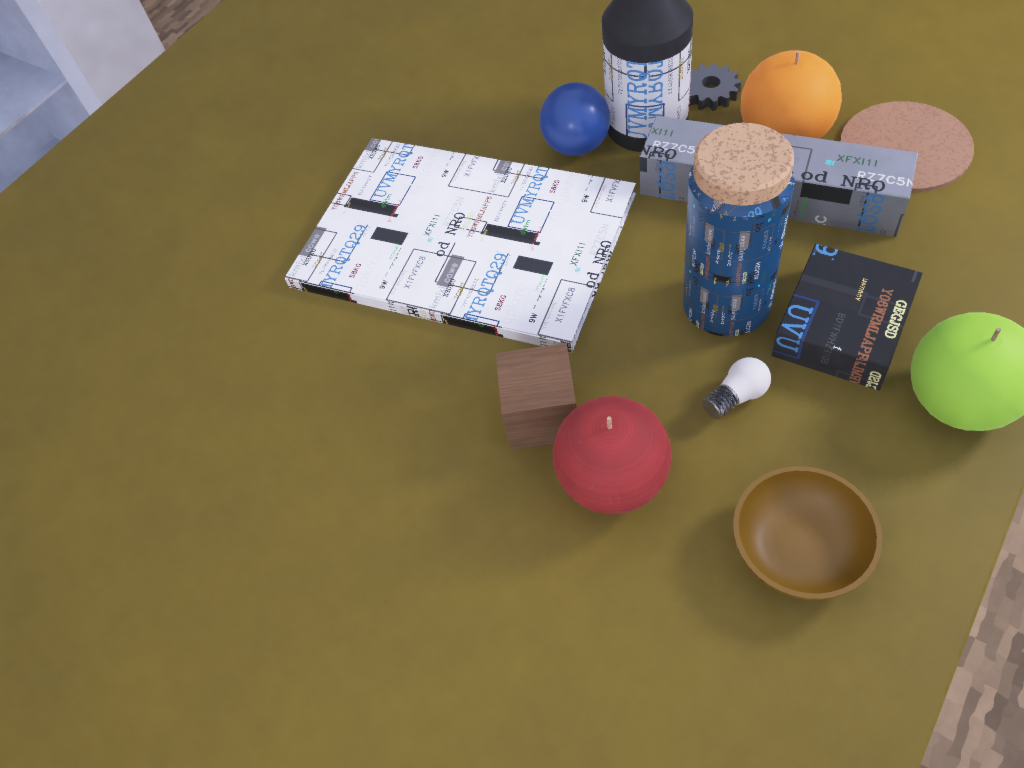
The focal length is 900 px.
**Question:** For the coaster located at column 918, row 134 and the point at column 725, row 319, whose distance to the camera is larger?
A) the point at column 725, row 319
B) the coaster located at column 918, row 134
**Answer:** B

**Question:** Which sits closer to the camera, the bulb located at column 738, row 387 or the gear located at column 716, row 94, in this frame?
A) the bulb
B) the gear
**Answer:** A

**Question:** how about the book located at column 467, row 241, is it farther than 40 cm from the camera
A) Yes
B) No
**Answer:** A

